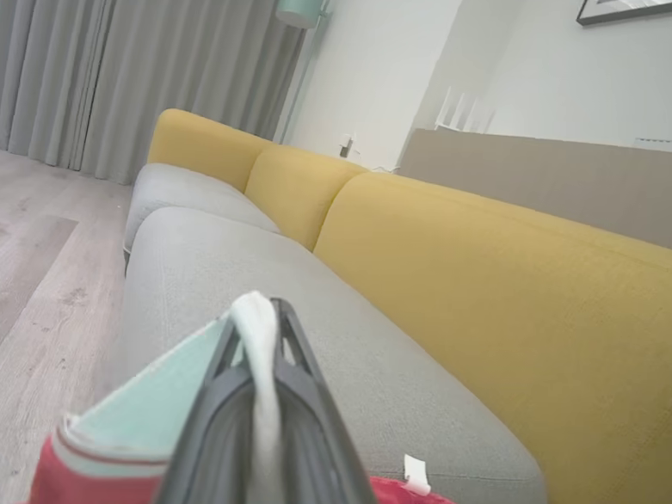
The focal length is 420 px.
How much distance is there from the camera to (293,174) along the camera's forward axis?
1.918m

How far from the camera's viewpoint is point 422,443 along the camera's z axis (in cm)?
51.6

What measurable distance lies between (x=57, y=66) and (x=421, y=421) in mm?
3363

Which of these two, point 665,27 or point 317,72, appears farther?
point 317,72

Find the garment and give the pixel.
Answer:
(95,482)

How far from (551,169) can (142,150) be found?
2.855 metres

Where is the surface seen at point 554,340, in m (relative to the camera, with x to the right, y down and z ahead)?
(0.345, 0.143, 0.729)

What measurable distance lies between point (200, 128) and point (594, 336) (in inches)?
90.06

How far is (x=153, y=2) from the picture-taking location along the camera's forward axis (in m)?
2.889

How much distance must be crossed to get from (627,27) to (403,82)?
2.583 ft

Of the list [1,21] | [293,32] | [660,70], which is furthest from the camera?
[293,32]

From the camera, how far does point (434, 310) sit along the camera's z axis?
963 mm

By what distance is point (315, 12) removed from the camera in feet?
9.357

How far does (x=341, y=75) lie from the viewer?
8.502 ft

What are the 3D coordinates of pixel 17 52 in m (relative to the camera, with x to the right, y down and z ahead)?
(-2.170, -1.393, 2.599)

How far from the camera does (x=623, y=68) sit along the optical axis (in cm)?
143.7

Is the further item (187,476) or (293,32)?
(293,32)

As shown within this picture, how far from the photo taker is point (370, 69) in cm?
228.9
